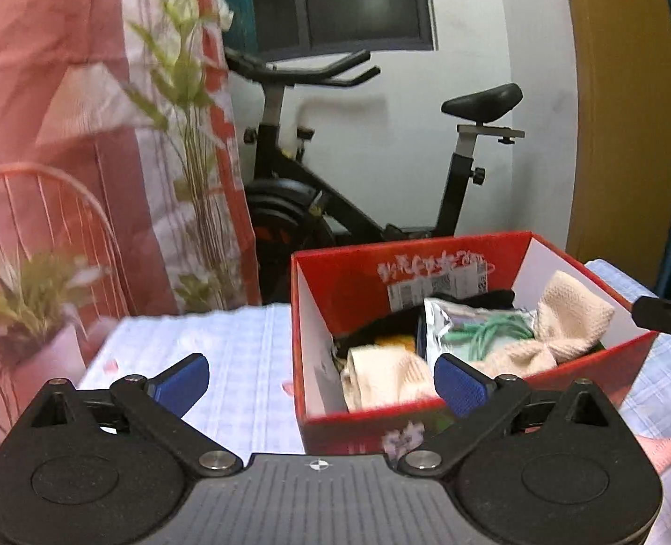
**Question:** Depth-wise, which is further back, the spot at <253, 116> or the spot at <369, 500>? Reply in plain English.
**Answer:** The spot at <253, 116> is farther.

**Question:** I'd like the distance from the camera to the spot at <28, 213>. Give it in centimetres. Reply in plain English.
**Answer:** 32.3 centimeters or so.

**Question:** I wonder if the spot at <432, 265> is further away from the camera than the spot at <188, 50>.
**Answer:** no

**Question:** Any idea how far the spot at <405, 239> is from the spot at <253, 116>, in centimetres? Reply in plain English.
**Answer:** My estimate is 65.8 centimeters.

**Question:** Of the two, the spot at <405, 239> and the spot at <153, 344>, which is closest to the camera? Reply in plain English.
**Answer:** The closer one is the spot at <153, 344>.

